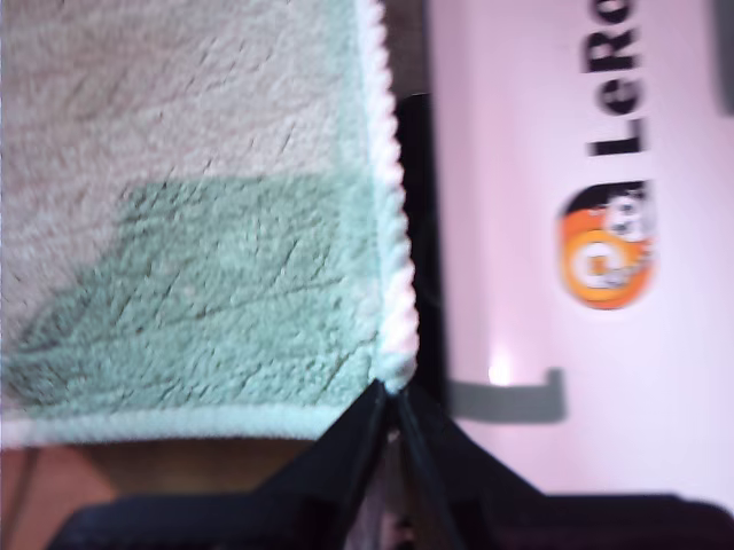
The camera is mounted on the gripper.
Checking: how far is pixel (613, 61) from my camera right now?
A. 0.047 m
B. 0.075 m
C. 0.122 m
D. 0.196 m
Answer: D
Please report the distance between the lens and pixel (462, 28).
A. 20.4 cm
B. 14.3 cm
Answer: A
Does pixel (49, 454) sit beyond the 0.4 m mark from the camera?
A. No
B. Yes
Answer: A
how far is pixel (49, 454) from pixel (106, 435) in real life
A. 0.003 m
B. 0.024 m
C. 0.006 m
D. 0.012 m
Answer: B
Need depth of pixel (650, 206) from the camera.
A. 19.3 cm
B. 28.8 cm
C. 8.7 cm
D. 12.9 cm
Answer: A
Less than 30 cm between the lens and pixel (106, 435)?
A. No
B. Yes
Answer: B
